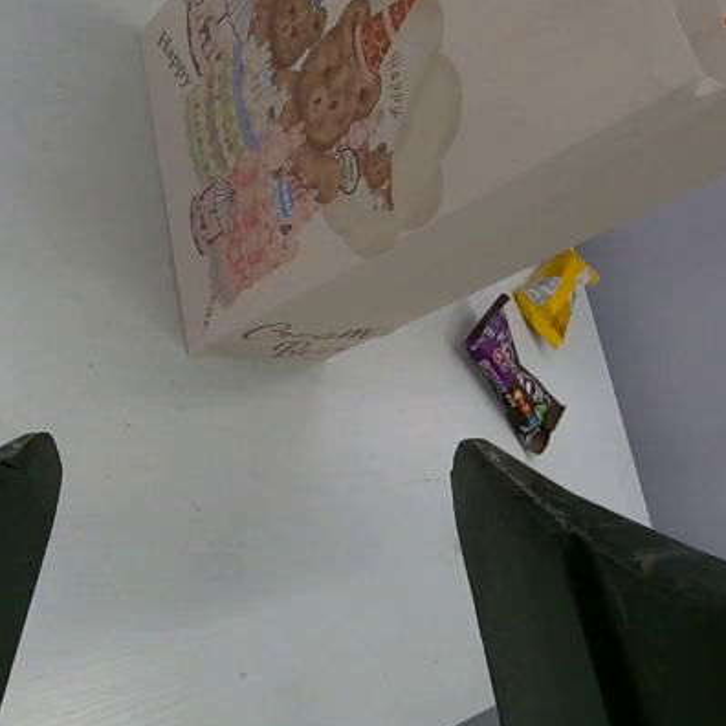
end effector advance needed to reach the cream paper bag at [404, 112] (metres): 0.190
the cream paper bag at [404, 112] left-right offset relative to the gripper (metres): right by 0.056
